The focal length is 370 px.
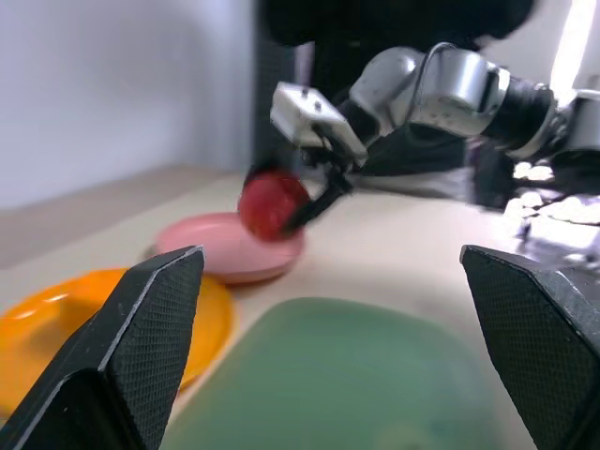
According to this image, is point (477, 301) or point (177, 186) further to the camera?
point (177, 186)

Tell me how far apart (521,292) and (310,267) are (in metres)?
0.401

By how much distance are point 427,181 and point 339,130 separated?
1.907 ft

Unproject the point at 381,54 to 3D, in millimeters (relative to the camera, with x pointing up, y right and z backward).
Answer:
(165, 78, -353)

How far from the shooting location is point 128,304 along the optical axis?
0.217 feet

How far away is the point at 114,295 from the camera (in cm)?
6.9

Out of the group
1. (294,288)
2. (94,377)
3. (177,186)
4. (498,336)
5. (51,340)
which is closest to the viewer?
(94,377)

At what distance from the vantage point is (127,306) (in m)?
0.066

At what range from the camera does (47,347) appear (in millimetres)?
302

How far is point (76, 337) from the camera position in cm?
6.2

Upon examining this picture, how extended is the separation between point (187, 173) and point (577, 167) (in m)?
0.766

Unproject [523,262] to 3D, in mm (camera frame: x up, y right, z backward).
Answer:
(-8, 48, -78)

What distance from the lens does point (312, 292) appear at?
16.45 inches

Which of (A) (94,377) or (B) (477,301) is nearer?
(A) (94,377)

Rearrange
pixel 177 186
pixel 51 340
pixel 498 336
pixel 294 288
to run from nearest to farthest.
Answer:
pixel 498 336, pixel 51 340, pixel 294 288, pixel 177 186

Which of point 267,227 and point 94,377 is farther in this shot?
point 267,227

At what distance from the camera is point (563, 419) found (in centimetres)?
6.3

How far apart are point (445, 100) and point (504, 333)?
0.928 feet

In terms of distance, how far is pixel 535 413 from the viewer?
0.070 m

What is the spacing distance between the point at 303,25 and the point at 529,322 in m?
0.870

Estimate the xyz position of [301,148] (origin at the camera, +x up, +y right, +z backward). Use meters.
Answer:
(0.070, 0.001, -0.334)

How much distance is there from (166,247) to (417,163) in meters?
0.593

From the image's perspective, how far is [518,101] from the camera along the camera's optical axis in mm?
318
